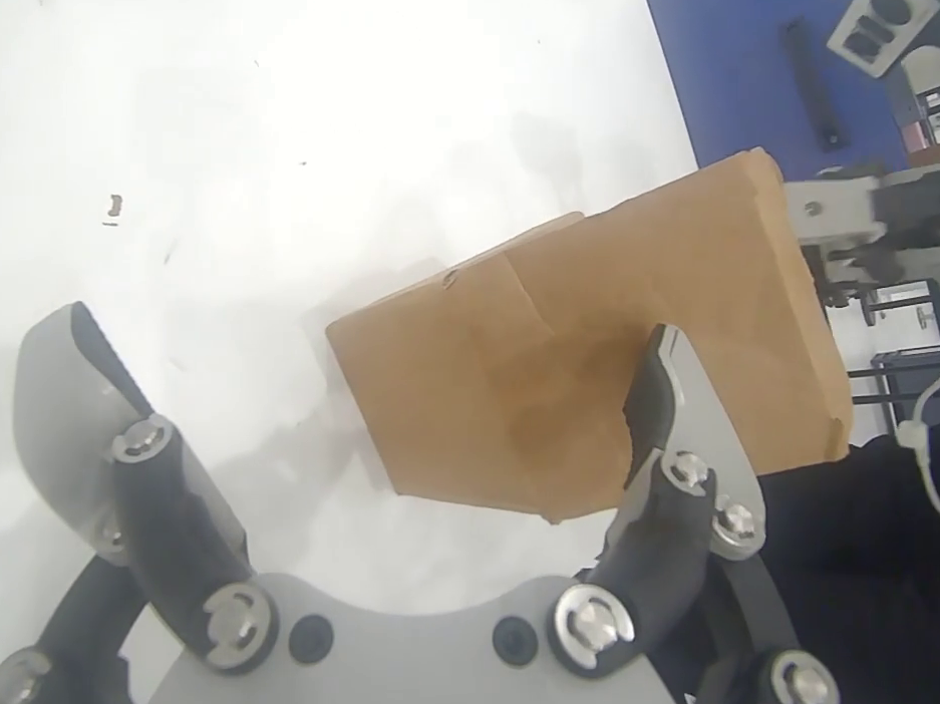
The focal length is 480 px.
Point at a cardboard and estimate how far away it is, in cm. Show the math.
Location: (491, 375)
Opposite edges: (375, 444), (816, 297)
Span in the image = √((816 - 375)² + (444 - 297)²) = 465 px
Actual span ≈ 15.5 cm
Distance from the camera = focal length × actual span / span in the image = 480 × 15.5 / 465 = 16.0 cm
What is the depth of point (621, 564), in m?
0.068
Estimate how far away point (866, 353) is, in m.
3.485
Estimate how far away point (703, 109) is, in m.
0.529
